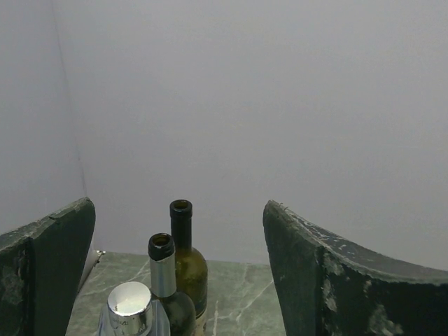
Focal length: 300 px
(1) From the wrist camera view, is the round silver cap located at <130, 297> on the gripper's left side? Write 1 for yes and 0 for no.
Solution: 1
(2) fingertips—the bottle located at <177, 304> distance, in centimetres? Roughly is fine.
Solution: roughly 25 cm
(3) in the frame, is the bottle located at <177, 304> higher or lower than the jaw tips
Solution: lower
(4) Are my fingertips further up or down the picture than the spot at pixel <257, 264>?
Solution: up
